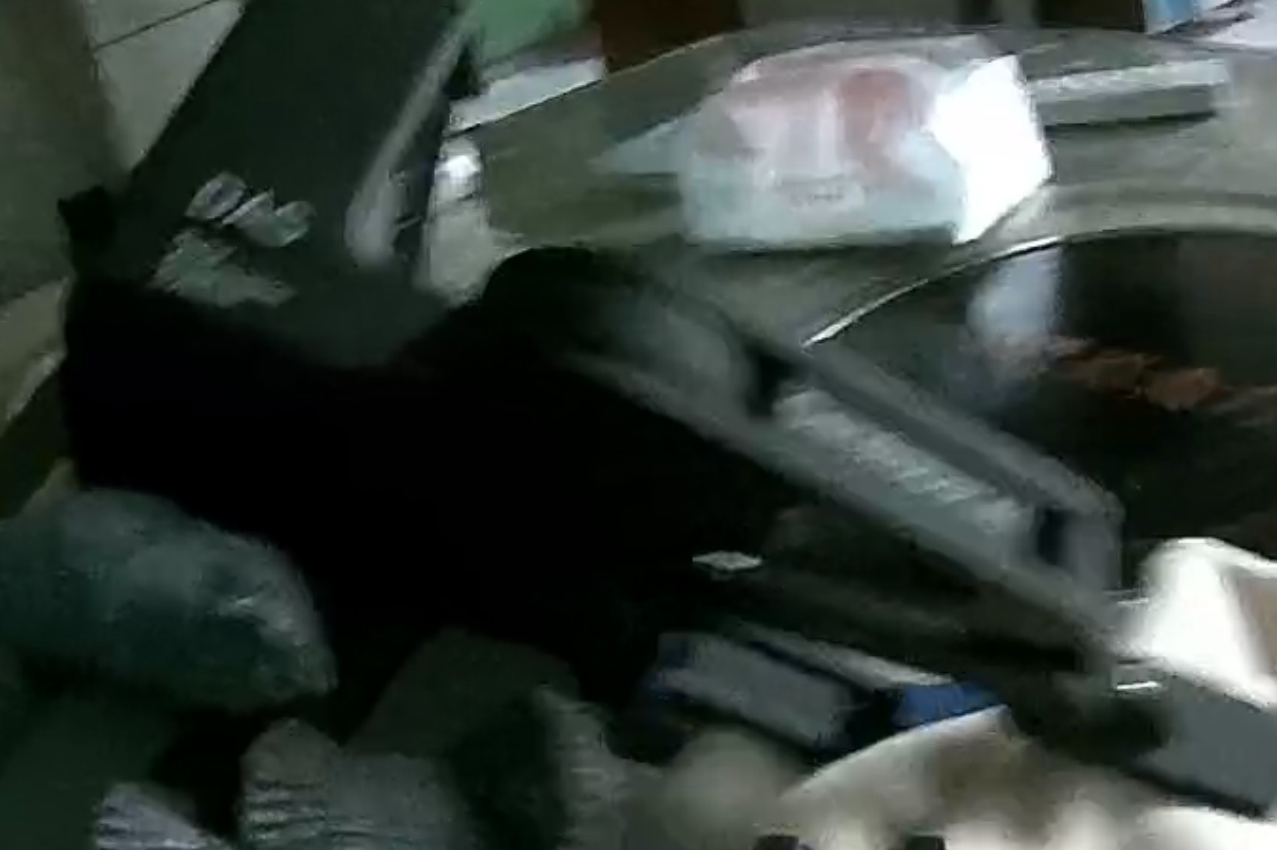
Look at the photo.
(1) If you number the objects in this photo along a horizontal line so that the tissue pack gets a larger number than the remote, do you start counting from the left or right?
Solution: right
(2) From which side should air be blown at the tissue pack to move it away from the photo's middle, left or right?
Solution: left
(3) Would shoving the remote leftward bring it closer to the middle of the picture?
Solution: yes
